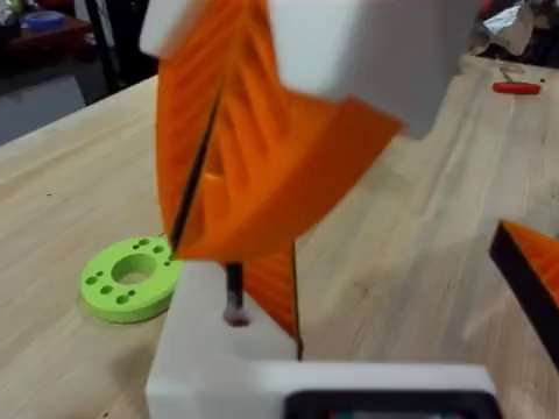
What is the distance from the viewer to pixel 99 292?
1.166 feet

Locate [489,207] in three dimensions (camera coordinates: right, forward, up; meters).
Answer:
(0.237, 0.469, 0.002)

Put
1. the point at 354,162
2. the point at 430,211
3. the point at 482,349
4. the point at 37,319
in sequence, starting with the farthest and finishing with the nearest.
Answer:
the point at 430,211, the point at 37,319, the point at 482,349, the point at 354,162

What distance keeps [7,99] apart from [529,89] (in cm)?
150.0

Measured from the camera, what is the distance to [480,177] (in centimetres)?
51.6

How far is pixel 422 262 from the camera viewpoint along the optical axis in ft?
1.32

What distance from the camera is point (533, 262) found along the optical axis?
108mm

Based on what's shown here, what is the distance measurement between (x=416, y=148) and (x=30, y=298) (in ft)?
1.57

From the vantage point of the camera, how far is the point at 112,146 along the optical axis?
591mm

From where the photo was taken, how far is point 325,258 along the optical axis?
1.344ft

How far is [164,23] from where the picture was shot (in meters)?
0.14

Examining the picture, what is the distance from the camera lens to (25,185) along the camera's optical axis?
0.52 meters

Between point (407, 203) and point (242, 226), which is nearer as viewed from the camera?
point (242, 226)

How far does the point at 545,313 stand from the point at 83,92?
9.372 ft

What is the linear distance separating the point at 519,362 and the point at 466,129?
392 mm

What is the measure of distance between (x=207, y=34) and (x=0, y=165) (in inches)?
21.18

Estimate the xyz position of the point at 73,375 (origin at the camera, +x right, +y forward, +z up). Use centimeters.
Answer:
(-15.2, 31.8, -12.3)

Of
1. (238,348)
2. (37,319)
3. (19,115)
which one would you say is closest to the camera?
(238,348)

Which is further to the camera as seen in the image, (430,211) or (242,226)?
(430,211)

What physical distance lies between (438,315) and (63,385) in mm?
296

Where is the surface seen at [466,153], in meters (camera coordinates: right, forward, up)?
(0.253, 0.565, 0.076)

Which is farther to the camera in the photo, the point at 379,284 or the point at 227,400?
the point at 379,284

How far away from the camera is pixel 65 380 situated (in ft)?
1.03
